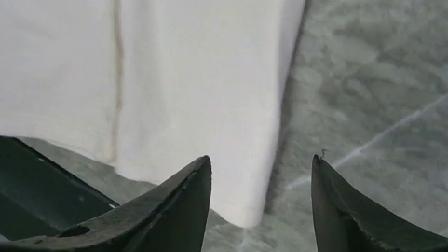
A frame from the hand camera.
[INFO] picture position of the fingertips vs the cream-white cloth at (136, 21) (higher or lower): Lower.
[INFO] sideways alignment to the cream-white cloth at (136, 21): 3 inches to the left.
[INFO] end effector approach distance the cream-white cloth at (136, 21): 5 inches.
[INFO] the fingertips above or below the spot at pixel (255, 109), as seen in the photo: Below.
